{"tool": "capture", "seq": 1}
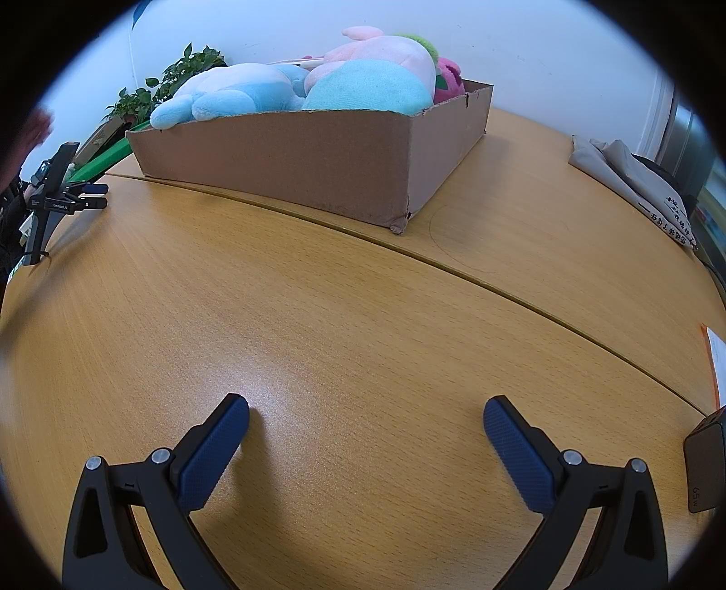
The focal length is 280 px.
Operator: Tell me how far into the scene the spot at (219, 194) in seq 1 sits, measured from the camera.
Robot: around 23.3 cm
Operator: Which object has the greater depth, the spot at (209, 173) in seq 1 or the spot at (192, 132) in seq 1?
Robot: the spot at (209, 173) in seq 1
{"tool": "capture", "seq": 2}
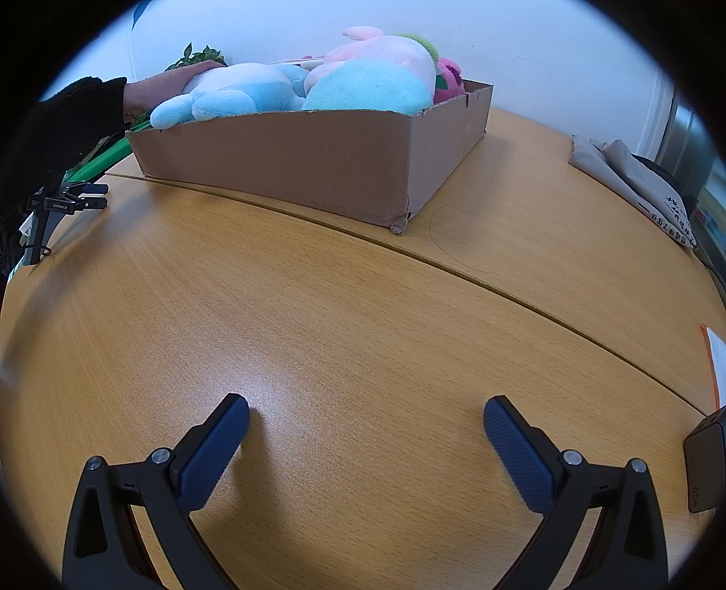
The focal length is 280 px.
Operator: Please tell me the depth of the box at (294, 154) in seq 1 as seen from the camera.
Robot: around 17.1 cm
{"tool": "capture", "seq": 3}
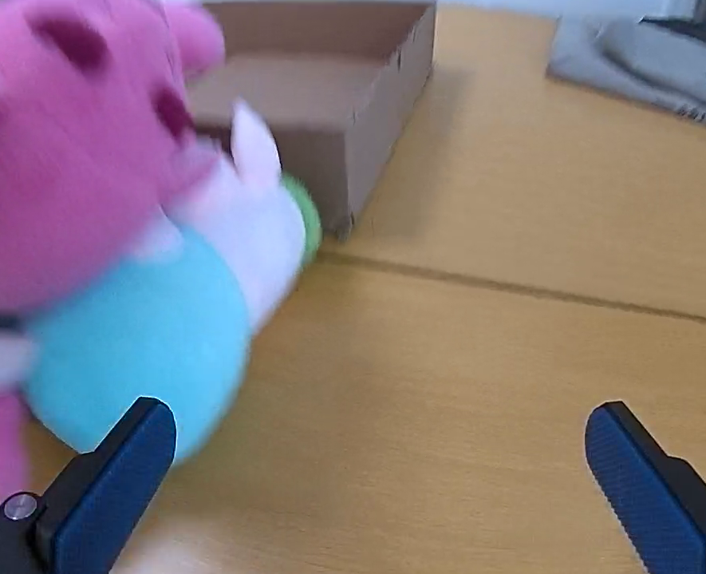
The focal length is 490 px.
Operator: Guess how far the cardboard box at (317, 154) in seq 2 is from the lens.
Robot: around 16.5 cm
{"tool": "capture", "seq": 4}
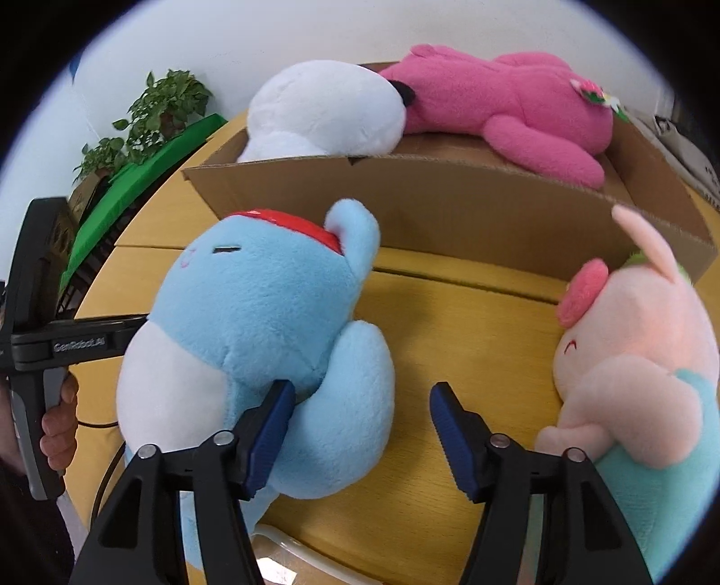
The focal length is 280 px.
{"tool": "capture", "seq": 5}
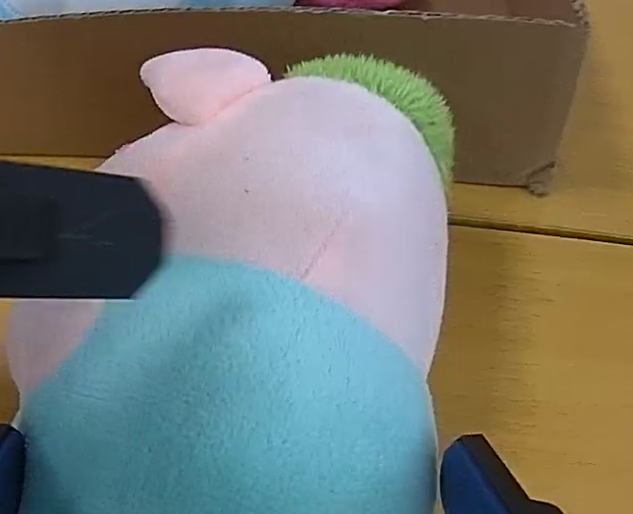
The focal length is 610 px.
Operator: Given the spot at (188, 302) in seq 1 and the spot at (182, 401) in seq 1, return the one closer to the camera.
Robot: the spot at (182, 401) in seq 1
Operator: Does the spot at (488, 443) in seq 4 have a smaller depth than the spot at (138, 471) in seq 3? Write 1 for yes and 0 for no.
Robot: 1
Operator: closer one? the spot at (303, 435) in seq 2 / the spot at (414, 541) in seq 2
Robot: the spot at (414, 541) in seq 2
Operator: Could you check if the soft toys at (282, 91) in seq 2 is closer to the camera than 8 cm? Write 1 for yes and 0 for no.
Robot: 0
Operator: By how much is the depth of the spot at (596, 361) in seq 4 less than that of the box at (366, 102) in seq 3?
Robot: 21.5 cm
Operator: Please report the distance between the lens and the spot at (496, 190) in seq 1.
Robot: around 23.4 cm
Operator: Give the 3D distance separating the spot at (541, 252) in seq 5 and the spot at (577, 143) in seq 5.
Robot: around 7.4 cm
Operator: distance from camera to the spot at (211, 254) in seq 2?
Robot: around 18.0 cm
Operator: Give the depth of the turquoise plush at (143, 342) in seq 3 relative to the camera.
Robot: around 16.9 cm
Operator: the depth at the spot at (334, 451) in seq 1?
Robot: around 10.7 cm
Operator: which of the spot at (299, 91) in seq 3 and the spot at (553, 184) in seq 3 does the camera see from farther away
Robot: the spot at (299, 91) in seq 3
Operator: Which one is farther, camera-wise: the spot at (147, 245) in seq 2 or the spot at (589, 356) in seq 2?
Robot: the spot at (147, 245) in seq 2
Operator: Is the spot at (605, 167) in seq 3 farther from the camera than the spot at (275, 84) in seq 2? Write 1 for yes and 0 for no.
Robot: 1
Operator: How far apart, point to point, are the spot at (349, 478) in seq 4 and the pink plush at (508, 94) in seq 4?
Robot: around 34.5 cm
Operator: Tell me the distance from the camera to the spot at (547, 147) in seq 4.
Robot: around 18.7 cm
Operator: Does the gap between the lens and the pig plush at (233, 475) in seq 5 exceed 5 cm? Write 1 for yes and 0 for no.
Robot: 1
